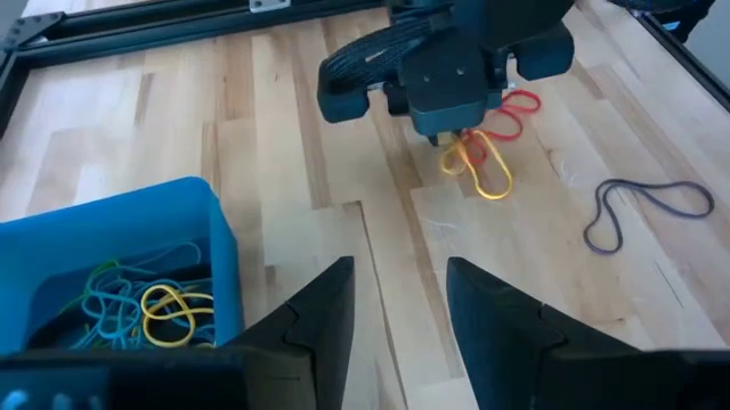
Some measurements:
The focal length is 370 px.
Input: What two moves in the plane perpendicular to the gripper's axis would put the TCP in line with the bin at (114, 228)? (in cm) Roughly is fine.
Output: Left 21 cm; down 6 cm
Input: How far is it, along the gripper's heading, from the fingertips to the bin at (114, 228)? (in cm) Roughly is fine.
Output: 16 cm
